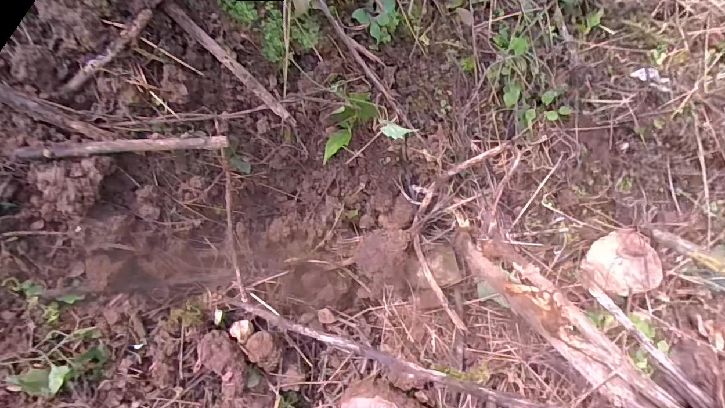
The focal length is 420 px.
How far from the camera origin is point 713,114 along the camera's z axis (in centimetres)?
53.9

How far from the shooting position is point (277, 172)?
464 mm

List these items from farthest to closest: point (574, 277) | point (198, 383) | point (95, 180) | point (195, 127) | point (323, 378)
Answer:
point (574, 277), point (323, 378), point (198, 383), point (195, 127), point (95, 180)

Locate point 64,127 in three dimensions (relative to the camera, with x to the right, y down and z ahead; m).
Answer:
(-0.255, -0.065, 0.354)

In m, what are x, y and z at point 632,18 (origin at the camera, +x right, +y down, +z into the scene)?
(0.321, -0.221, 0.524)

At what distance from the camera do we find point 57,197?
35.4 cm

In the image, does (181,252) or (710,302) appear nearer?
(181,252)

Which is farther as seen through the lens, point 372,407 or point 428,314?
point 428,314

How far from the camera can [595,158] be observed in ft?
1.780

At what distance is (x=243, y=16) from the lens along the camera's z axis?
0.386 meters

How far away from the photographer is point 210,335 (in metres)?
0.423

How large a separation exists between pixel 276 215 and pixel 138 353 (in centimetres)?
20.1

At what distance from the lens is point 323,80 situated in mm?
427

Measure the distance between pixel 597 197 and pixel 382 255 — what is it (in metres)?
0.310

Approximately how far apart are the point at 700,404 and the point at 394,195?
0.322 m

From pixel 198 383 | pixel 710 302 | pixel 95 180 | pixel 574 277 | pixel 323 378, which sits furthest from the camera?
pixel 710 302

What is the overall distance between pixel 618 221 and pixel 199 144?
53.1cm

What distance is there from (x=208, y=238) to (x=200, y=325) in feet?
0.290

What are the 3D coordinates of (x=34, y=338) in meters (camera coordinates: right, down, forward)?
(-0.308, 0.126, 0.383)

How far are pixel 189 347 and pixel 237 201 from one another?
0.523 feet

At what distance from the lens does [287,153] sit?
453mm

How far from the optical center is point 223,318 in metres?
0.435

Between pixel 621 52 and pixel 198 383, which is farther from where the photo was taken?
pixel 621 52
